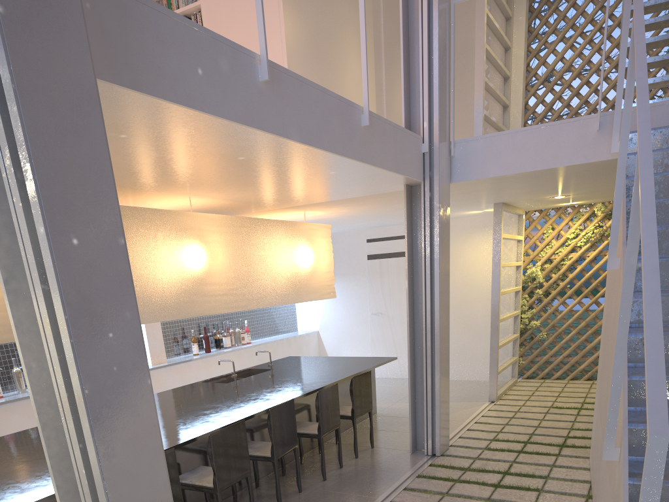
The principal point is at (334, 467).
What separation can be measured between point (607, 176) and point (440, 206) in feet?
2.90

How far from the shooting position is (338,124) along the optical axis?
165 cm

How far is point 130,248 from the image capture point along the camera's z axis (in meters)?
1.98

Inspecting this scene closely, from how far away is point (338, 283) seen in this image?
4.70 m

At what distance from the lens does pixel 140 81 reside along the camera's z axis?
1024mm

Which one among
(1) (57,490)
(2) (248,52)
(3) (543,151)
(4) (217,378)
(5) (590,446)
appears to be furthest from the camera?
(4) (217,378)

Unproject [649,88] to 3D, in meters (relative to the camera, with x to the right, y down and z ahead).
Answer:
(1.44, -1.73, 2.46)

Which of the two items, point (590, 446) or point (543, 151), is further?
point (590, 446)

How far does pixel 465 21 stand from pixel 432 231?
241cm

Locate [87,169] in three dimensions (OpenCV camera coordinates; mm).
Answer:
(-402, -484, 874)

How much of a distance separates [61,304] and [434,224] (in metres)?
1.89

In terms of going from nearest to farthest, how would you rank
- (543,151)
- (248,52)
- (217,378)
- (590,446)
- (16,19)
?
(16,19) < (248,52) < (543,151) < (590,446) < (217,378)

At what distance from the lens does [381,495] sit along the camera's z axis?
2238 millimetres

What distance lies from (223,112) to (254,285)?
142cm

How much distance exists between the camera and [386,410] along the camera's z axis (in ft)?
11.9

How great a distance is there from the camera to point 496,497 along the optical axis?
2141 mm

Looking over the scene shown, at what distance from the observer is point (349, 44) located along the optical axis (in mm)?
2974

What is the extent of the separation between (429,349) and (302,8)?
69.0 inches

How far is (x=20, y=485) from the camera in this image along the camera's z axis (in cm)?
153

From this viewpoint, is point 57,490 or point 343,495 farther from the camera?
point 343,495

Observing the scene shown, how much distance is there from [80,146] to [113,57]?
0.25 metres

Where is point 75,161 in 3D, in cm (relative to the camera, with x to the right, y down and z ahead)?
(-41, -49, 85)

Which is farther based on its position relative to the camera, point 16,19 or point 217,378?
point 217,378
